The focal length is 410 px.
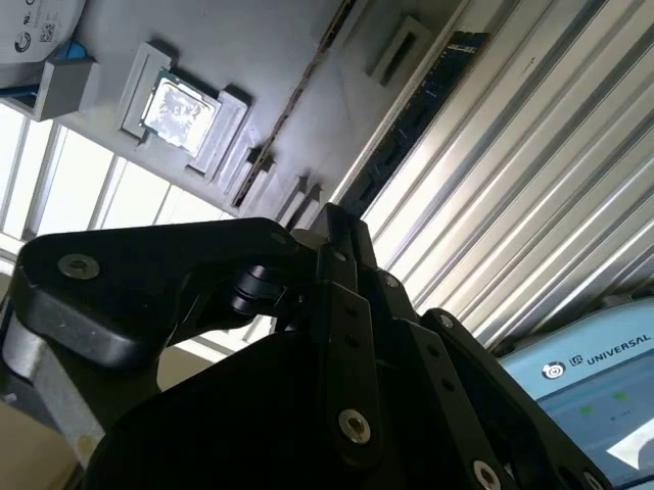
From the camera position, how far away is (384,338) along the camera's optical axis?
0.327 feet

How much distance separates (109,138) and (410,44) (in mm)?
187

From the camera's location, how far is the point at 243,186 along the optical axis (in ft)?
0.801

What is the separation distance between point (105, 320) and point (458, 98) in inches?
9.39

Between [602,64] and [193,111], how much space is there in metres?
0.242

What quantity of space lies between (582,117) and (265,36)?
0.659ft

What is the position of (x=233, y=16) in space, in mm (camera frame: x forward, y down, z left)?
(219, -125, 51)

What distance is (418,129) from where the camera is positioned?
145mm

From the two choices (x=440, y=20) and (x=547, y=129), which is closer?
(x=440, y=20)

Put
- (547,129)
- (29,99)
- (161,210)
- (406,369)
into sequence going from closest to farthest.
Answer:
1. (406,369)
2. (29,99)
3. (547,129)
4. (161,210)

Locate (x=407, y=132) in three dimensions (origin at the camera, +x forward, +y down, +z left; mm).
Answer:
(151, -42, -30)

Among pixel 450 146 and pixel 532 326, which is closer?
pixel 450 146

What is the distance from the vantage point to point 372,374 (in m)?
0.075

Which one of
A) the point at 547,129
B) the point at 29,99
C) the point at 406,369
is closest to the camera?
the point at 406,369

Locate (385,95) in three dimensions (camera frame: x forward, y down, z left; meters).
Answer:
(0.240, -0.089, -0.035)

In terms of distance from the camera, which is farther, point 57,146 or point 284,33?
point 57,146

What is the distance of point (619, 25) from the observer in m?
0.228

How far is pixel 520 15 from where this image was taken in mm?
226

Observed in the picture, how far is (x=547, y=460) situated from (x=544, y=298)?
0.274 metres

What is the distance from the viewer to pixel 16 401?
7.6cm

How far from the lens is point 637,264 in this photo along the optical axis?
302mm

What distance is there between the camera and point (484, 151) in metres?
0.262

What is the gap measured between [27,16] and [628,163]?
34.9 centimetres
